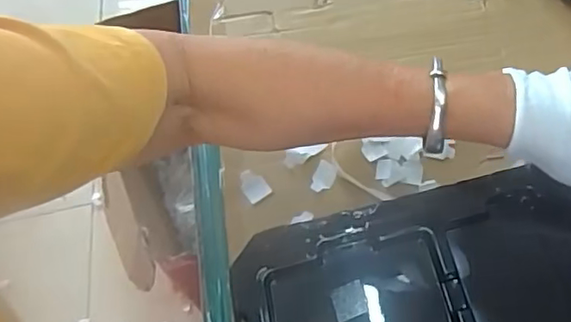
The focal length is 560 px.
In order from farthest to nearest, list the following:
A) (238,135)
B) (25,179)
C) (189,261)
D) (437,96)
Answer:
(189,261)
(238,135)
(437,96)
(25,179)

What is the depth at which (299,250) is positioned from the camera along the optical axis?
0.33m

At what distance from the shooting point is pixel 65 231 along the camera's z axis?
1305 mm

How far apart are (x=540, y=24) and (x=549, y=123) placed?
0.28m

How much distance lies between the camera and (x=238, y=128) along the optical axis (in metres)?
0.35

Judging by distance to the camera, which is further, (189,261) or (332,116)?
(189,261)

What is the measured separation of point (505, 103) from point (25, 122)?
8.98 inches

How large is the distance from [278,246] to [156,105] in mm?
101

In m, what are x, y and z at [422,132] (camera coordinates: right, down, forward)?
(0.082, -0.017, 0.329)

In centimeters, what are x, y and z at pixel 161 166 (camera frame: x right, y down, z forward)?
(-23.7, 0.4, 124.2)

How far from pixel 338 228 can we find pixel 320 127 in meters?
0.06

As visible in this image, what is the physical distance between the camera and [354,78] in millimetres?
319

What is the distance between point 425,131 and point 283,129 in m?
0.09

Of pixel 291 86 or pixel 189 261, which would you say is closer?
pixel 291 86

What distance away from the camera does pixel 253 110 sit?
1.096 feet

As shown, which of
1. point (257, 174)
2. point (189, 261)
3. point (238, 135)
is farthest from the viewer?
point (189, 261)

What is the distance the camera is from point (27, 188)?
287mm

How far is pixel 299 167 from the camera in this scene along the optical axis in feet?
1.55

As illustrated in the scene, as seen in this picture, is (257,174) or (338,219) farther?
(257,174)

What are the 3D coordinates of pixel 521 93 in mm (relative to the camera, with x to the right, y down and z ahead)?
(132, -37, 294)

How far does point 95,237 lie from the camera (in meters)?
1.30

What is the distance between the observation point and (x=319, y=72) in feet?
1.05

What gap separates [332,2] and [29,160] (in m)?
0.35
